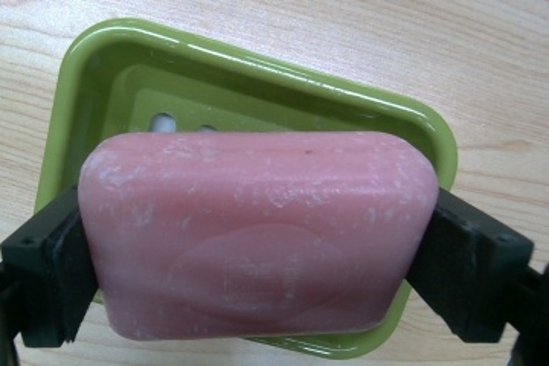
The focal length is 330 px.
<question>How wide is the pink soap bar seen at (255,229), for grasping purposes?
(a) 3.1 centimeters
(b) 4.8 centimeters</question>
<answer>b</answer>
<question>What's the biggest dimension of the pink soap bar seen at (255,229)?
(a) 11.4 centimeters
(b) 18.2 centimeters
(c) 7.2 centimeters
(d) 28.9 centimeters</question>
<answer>c</answer>
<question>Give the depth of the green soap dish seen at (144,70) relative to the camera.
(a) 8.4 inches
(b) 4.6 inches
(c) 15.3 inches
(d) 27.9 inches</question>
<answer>b</answer>
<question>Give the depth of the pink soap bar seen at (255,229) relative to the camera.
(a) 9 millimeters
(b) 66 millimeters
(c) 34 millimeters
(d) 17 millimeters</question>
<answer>b</answer>
